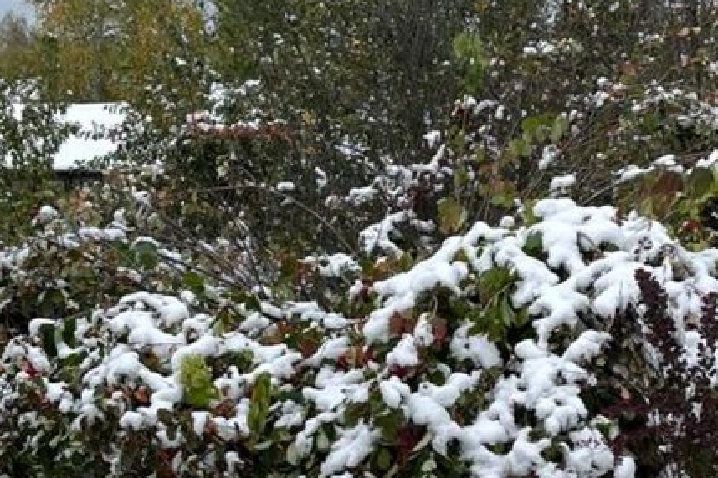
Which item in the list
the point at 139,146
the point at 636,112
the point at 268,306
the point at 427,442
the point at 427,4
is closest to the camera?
the point at 427,442

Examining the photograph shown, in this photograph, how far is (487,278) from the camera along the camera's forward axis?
4204mm

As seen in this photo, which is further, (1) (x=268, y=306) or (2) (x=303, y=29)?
(2) (x=303, y=29)

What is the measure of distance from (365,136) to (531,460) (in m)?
5.82

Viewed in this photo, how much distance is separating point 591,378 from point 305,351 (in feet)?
3.95

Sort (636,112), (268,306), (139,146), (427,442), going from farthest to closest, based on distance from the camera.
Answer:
1. (139,146)
2. (636,112)
3. (268,306)
4. (427,442)

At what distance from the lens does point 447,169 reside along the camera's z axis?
6.53m

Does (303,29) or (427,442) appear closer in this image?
(427,442)

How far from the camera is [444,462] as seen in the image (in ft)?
13.2

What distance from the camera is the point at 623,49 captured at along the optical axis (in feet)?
33.0

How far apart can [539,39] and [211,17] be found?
4.31 m

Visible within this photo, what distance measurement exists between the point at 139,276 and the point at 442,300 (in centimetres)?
307

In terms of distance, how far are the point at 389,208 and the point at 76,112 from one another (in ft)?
44.8

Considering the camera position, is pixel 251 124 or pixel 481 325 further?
pixel 251 124

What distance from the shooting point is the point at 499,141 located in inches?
328

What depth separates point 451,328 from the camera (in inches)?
172

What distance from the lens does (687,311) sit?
12.6 ft

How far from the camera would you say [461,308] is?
14.2ft

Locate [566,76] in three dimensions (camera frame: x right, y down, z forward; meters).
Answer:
(1.42, -1.11, 9.15)

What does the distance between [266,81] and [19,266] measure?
3456 millimetres

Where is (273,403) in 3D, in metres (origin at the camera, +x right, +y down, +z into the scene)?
(-0.29, 0.56, 4.55)

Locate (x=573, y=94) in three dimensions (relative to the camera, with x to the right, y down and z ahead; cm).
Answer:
(142, -96, 888)

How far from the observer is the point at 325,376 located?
4.55 m
